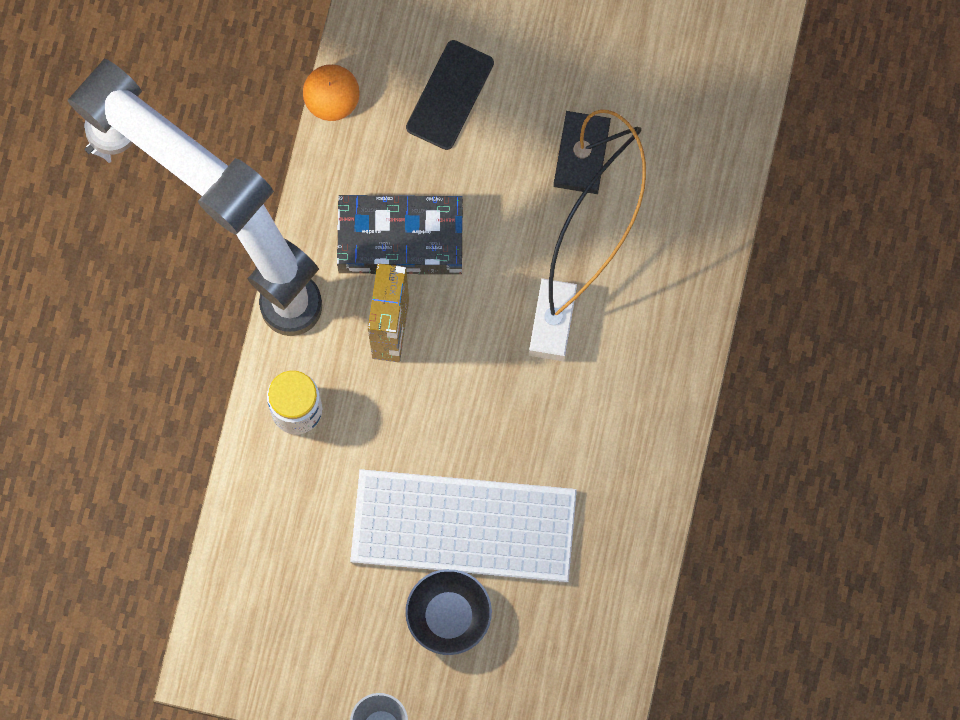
the bowl @ [448, 612] distance to camera: 4.44 m
the jar @ [294, 402] depth: 4.39 m
camera range to the keyboard @ [463, 526]: 4.45 m
